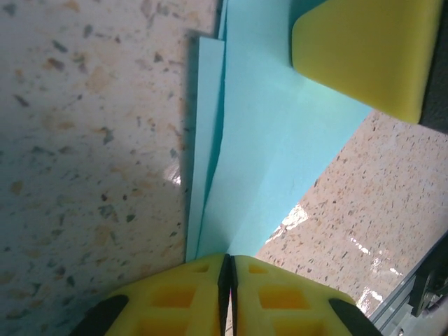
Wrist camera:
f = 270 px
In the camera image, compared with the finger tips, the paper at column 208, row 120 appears higher.
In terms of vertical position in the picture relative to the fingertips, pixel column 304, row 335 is further down.
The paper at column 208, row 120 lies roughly 5 centimeters from the fingertips.
